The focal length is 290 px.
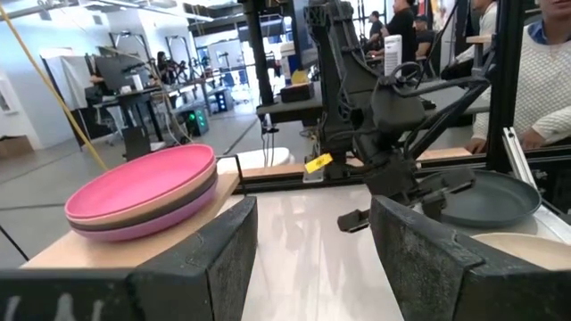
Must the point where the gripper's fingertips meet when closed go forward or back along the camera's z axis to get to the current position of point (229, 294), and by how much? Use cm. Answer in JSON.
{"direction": "back", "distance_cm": 3.4}

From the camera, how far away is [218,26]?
476.8 cm

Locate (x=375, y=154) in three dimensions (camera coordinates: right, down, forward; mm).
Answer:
(119, -11, 395)

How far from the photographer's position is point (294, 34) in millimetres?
891

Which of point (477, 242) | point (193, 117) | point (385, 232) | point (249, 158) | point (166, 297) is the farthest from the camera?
point (193, 117)

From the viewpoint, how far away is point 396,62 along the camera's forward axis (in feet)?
9.09

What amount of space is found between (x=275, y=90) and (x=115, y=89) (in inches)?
125.69

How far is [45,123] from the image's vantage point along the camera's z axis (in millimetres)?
4761

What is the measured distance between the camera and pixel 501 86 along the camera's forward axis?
1.880 ft

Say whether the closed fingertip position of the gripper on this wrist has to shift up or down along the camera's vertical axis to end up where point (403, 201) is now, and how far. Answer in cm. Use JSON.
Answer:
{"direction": "down", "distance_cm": 3.1}

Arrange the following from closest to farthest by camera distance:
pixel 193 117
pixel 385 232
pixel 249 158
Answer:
pixel 385 232 → pixel 249 158 → pixel 193 117

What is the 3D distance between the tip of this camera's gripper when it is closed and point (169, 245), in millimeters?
261

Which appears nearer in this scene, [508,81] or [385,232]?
[385,232]

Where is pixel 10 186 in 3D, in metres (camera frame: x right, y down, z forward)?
(-3.527, 0.303, 3.633)

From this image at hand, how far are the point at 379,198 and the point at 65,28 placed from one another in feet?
20.28

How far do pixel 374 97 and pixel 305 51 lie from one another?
0.61 m

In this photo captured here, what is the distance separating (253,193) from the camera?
736mm

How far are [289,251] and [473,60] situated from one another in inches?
129.33

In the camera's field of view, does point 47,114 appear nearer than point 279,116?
No

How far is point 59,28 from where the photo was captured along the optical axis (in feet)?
15.03

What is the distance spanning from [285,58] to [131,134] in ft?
9.76

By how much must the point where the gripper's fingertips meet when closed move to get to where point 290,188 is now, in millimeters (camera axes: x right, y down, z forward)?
(-4, 45, 614)

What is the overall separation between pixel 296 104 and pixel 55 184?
379.4cm

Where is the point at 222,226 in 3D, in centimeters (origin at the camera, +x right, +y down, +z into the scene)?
(-1.8, 1.7, 7.9)

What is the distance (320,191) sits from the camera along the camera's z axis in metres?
0.69

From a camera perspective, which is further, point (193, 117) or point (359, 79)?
point (193, 117)

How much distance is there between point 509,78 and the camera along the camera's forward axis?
1.849 feet
